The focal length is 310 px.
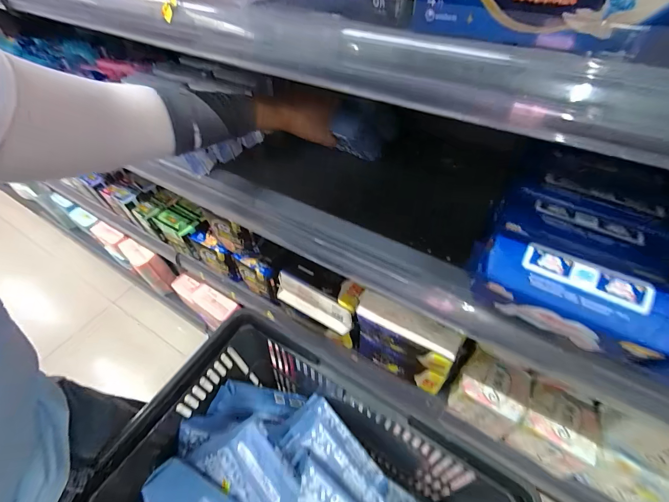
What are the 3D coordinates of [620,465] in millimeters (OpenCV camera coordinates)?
(398, 299, 424)

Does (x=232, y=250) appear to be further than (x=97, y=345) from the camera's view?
No

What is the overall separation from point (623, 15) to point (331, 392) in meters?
0.539

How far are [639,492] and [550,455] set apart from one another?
0.116 metres

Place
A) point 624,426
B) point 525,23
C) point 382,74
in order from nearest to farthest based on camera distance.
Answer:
1. point 525,23
2. point 382,74
3. point 624,426

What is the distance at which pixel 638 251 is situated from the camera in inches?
10.64

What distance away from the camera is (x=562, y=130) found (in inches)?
7.08

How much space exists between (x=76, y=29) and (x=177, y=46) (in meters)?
0.504

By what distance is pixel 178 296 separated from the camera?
3.597 feet

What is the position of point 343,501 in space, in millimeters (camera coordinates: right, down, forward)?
(11, 290, 355)

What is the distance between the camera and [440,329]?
47.4cm

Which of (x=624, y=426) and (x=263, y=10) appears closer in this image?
(x=263, y=10)

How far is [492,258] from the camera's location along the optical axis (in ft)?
0.915

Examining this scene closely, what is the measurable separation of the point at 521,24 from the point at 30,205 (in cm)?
210.2

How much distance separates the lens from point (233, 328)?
1.668 feet

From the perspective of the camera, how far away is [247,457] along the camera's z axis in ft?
1.088

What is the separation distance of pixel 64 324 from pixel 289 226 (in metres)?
1.500

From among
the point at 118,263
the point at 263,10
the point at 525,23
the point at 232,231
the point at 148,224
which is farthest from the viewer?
the point at 118,263

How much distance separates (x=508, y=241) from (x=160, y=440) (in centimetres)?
53.2

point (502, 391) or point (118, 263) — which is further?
point (118, 263)

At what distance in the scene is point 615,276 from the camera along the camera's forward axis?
0.811 ft

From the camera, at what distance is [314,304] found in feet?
2.016

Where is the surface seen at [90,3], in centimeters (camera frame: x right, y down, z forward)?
(-27.1, -27.4, 34.9)
